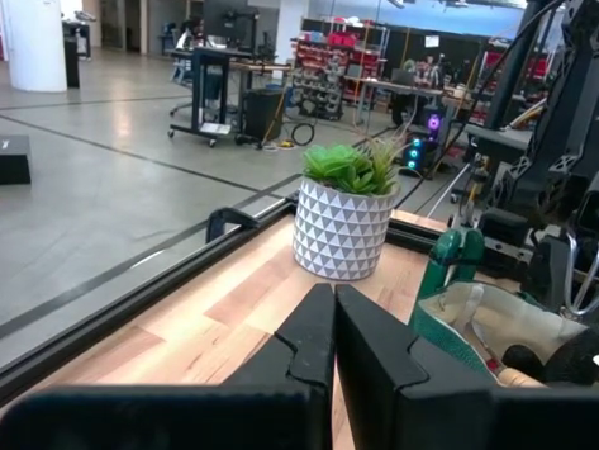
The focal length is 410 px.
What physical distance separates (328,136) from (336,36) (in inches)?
46.41

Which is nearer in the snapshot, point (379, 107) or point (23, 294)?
point (23, 294)

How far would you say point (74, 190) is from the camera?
279.1 centimetres

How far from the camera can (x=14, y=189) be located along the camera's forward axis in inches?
105.38

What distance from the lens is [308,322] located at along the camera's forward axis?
80 millimetres

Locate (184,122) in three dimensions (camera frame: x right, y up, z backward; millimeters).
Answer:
(-1302, 1157, -4629)

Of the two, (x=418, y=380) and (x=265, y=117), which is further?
(x=265, y=117)

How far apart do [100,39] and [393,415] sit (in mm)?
7124

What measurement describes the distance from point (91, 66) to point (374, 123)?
4388 millimetres

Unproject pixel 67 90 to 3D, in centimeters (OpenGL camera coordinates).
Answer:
(-311.2, 180.1, -546.1)

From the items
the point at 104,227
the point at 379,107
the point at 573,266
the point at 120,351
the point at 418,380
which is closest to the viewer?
the point at 418,380

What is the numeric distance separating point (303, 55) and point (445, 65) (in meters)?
1.655

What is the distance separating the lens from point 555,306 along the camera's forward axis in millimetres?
301

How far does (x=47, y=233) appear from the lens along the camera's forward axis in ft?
7.296

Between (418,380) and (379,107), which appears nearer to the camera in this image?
(418,380)

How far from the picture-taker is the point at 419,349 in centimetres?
7.0

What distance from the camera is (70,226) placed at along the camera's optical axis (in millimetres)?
2347

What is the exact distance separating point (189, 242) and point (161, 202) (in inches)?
24.34

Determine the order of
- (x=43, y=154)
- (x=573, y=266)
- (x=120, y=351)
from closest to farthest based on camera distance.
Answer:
(x=573, y=266), (x=120, y=351), (x=43, y=154)

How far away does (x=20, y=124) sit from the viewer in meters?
3.941

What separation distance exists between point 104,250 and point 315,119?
369.2cm

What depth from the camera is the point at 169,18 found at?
5849 millimetres

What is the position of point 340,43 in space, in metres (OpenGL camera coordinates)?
(0.478, 2.140, -4.857)
